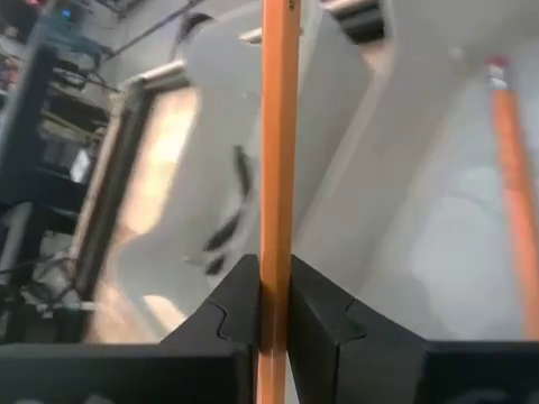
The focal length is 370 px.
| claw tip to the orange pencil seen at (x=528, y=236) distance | 115 millimetres. |
